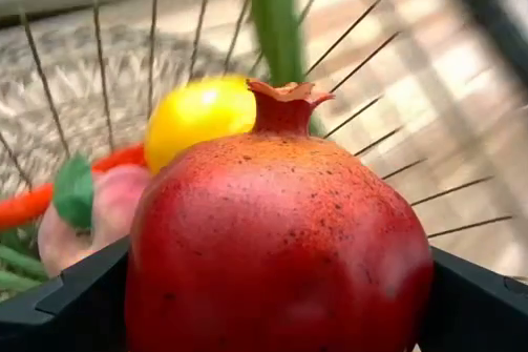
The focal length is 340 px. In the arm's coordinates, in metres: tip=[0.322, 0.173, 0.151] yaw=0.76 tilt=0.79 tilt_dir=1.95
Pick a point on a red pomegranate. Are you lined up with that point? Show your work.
Red pomegranate: pixel (274, 240)
Where the gripper would land if lowered straight down: (277, 249)
Gap right in the picture ≈ -0.020 m
Gap up in the picture ≈ -0.008 m (as if seen from straight overhead; perspective puts the point's pixel above the landing spot)
Picture right, in the arm's axes = (cos(yaw), sin(yaw)) = (cos(0.76), sin(0.76)) = (0.725, 0.689)
Picture up, in the arm's axes = (-sin(yaw), cos(yaw)) = (-0.689, 0.725)
Move = gap right × picture right + gap up × picture up = -0.020 × (0.725, 0.689) + (-0.008) × (-0.689, 0.725) = (-0.009, -0.020) m
Target = tip + move = (0.322, 0.173) + (-0.009, -0.020) = (0.313, 0.153) m
Distance to move = √((-0.009)² + (-0.020)²) = 0.022 m
Lined up (within 0.02 m)? 0.022 ≥ 0.02, so no
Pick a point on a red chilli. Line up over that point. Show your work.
Red chilli: pixel (18, 206)
Where the gripper would land if lowered straight down: (277, 249)
Gap right in the picture ≈ -0.108 m
Gap up in the picture ≈ 0.042 m
Picture right, in the arm's axes = (cos(yaw), sin(yaw)) = (cos(0.76), sin(0.76)) = (0.725, 0.689)
Picture up, in the arm's axes = (-sin(yaw), cos(yaw)) = (-0.689, 0.725)
Move = gap right × picture right + gap up × picture up = -0.108 × (0.725, 0.689) + 0.042 × (-0.689, 0.725) = (-0.107, -0.044) m
Target = tip + move = (0.322, 0.173) + (-0.107, -0.044) = (0.215, 0.129) m
Distance to move = √((-0.107)² + (-0.044)²) = 0.116 m
Lined up already (within 0.02 m)? 0.116 ≥ 0.02, so no
